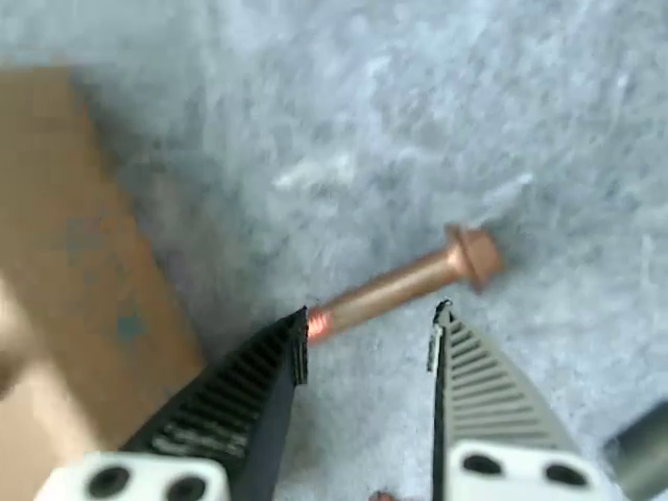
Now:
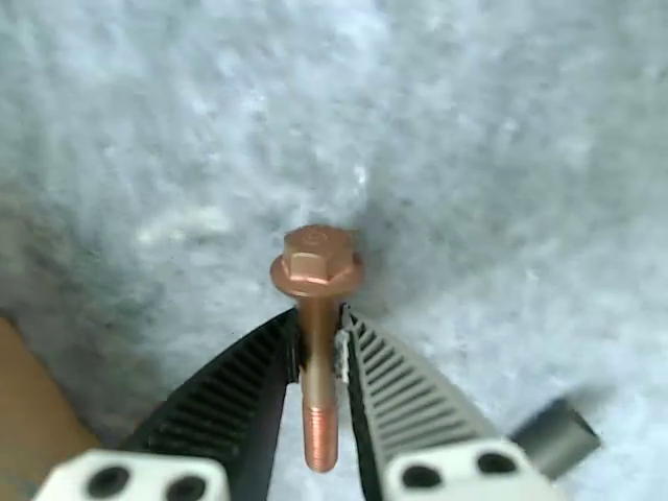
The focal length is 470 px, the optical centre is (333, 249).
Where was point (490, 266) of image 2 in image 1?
[608, 238]
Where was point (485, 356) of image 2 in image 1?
[600, 339]
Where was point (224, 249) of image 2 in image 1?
[344, 206]
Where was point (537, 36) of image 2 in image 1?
out of view
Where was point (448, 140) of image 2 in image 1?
[568, 102]
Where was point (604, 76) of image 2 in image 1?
out of view
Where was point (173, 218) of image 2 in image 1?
[302, 174]
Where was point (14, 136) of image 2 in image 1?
[182, 96]
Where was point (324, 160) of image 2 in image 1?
[442, 121]
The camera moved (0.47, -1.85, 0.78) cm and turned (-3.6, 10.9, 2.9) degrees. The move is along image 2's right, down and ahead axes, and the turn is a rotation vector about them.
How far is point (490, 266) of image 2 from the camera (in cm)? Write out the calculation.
In image 1: (608, 238)
Lens distortion: small
Corrected for the turn = (608, 238) rotated by (3.6, -10.9, -2.9) degrees = (498, 200)
Disparity in y = 200 - 266 = -66 px
Pixels from centre = 200 - 249 = -49 px
Depth = (focal length * move down - pixels from centre * move ahead) / disparity = (470 * (-1.85) - (-49) * 0.78) / (-66) = (-869.5 - (-38.22)) / (-66) = -831.28 / (-66) = 12.6 cm
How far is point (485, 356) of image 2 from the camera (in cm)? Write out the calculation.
In image 1: (600, 339)
Lens distortion: small
Corrected for the turn = (600, 339) rotated by (3.6, -10.9, -2.9) degrees = (493, 292)
Disparity in y = 292 - 356 = -64 px
Pixels from centre = 292 - 249 = 43 px
Depth = (focal length * move down - pixels from centre * move ahead) / disparity = (470 * (-1.85) - 43 * 0.78) / (-64) = (-869.5 - 33.54) / (-64) = -903.04 / (-64) = 14.1 cm
